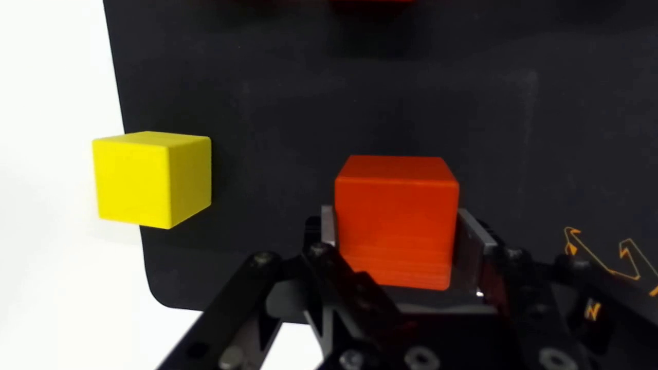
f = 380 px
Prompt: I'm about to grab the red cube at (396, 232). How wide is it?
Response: 5.0 cm

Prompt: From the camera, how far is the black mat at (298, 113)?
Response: 24.1 cm

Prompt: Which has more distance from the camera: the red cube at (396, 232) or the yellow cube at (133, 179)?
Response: the yellow cube

